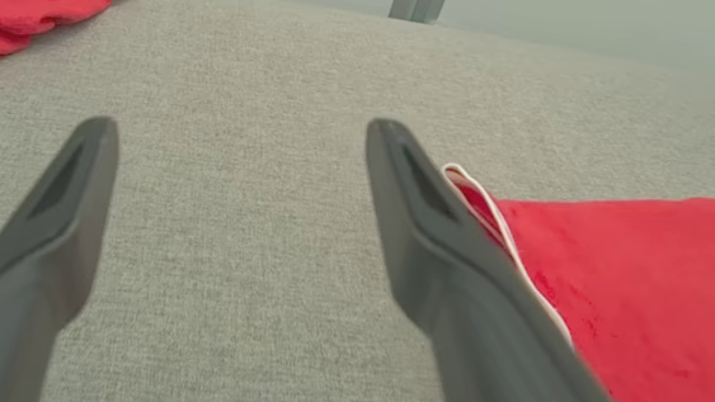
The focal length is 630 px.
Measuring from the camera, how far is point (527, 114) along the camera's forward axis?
0.407 m

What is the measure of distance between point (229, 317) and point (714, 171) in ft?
1.072

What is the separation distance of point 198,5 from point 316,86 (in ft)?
0.388

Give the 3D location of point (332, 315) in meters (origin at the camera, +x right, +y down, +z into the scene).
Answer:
(-0.010, 0.043, 0.250)

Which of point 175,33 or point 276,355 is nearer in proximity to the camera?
point 276,355

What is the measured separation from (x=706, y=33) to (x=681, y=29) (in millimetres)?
30

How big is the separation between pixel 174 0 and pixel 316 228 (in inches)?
8.78

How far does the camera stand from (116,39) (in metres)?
0.339

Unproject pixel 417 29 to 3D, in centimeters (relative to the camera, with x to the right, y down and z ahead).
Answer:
(4.5, -12.8, 47.0)

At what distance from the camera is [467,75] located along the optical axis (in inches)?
16.82

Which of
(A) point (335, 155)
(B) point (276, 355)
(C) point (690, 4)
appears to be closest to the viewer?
(B) point (276, 355)

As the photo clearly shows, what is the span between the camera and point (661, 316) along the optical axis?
30.3cm

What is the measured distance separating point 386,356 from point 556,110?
23.9 centimetres

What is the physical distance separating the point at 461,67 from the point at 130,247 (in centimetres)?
27.5

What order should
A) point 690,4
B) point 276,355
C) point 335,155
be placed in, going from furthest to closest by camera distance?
1. point 690,4
2. point 335,155
3. point 276,355

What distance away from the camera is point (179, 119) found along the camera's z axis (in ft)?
0.988

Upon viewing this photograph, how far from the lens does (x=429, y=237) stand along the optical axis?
91 mm

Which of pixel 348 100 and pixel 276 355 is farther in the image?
pixel 348 100

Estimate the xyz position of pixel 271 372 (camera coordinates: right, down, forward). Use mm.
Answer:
(-30, 60, 227)

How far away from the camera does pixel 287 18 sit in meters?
0.426

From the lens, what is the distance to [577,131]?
40.7 cm

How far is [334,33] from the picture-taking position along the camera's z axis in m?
0.422

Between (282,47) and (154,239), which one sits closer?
(154,239)
